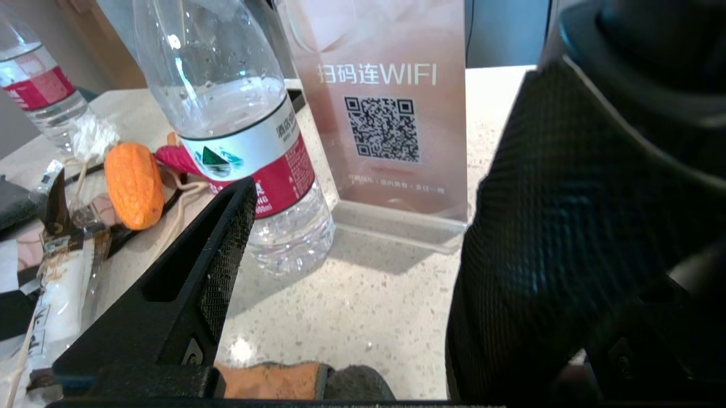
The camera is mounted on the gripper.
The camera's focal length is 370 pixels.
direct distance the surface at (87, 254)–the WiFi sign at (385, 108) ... 0.247 m
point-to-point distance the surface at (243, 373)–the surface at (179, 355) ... 0.131 m
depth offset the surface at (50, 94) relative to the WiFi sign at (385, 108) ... 0.228 m
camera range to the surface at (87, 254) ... 0.276 m
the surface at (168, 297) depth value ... 0.087 m
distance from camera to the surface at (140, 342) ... 0.068 m
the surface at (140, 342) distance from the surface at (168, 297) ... 0.020 m
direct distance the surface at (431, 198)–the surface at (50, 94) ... 0.486 m
